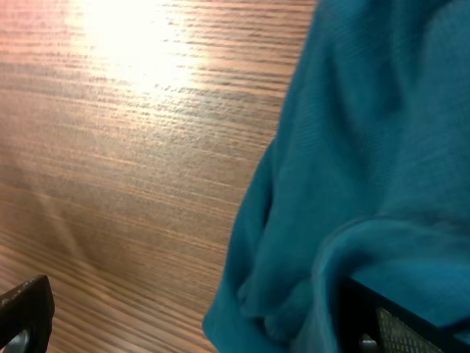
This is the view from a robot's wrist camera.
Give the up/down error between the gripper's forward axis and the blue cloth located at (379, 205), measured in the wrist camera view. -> Up by 0.7 centimeters
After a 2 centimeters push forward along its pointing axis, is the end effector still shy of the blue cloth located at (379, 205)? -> Yes
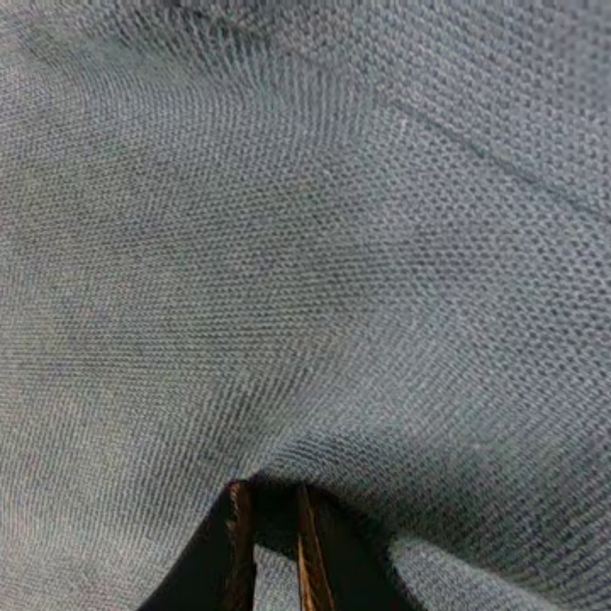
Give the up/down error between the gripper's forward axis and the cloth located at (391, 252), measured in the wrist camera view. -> Up by 4.4 centimeters
